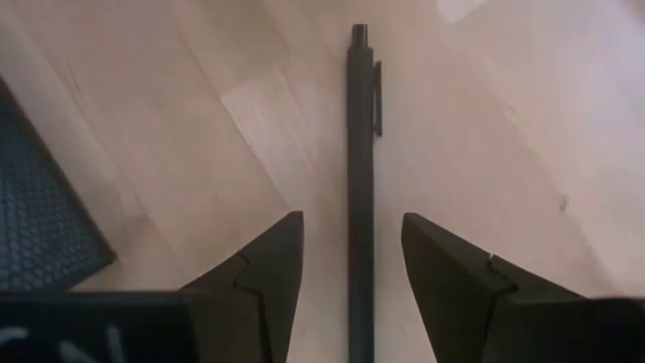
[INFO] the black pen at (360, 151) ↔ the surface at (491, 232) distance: 6.3 cm
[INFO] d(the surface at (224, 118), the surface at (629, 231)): 17.1 cm
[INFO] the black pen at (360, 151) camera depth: 12.4 cm
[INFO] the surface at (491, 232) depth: 13.0 cm
